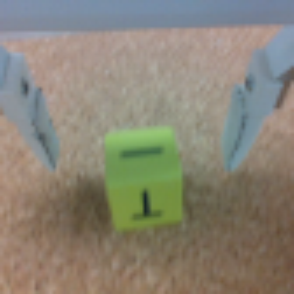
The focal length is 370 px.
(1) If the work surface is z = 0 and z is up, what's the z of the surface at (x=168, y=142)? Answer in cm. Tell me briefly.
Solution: The surface at (x=168, y=142) is 3.6cm above the work surface.
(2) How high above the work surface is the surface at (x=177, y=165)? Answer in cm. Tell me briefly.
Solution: The surface at (x=177, y=165) is 3.4cm above the work surface.
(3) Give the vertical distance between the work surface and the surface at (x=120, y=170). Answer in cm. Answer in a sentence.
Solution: Relative to the work surface, the height of the surface at (x=120, y=170) is 3.5cm.
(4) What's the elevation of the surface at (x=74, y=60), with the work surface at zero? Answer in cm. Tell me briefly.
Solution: The surface at (x=74, y=60) is 0.0cm above the work surface.
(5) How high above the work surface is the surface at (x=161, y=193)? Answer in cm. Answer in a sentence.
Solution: Relative to the work surface, the height of the surface at (x=161, y=193) is 2.5cm.
